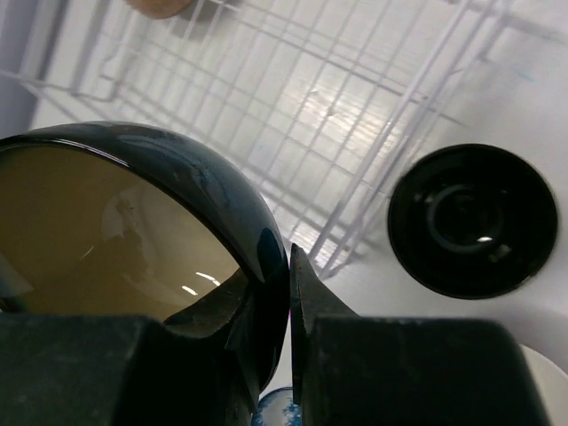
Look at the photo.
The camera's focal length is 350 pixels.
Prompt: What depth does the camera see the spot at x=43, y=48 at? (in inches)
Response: around 21.8 in

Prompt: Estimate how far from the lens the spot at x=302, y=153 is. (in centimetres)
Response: around 36.6 cm

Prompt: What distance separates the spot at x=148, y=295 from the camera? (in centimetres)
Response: around 17.7 cm

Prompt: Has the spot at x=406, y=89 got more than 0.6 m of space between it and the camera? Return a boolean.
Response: false

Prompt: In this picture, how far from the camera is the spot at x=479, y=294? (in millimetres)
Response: around 250 mm

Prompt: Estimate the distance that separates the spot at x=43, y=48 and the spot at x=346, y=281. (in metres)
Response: around 0.598 m

